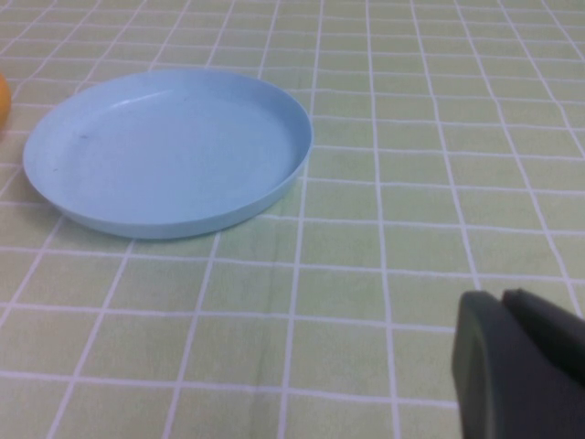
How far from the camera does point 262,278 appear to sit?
298mm

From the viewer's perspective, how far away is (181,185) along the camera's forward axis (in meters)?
0.350

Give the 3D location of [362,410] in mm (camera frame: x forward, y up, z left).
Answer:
(243, -81, -34)

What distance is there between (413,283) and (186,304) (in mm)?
121

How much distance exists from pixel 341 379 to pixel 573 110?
311mm

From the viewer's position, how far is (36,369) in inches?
10.00

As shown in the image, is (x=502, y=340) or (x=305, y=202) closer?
(x=502, y=340)

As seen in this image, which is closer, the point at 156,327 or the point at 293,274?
the point at 156,327

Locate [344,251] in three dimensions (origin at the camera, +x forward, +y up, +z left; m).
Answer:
(0.314, -0.014, -0.034)

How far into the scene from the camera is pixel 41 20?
53.4 cm

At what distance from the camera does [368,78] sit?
1.510 ft

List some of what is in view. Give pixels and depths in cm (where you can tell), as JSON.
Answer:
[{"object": "mango", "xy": [3, 96]}, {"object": "light blue plate", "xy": [165, 151], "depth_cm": 37.6}]

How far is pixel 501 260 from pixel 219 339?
0.164m

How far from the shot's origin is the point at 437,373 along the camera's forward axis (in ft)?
0.844

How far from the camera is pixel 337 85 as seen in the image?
17.78 inches

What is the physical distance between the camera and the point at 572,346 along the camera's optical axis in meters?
0.090

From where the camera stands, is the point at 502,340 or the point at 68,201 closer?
the point at 502,340

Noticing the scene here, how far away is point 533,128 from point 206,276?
0.271 meters
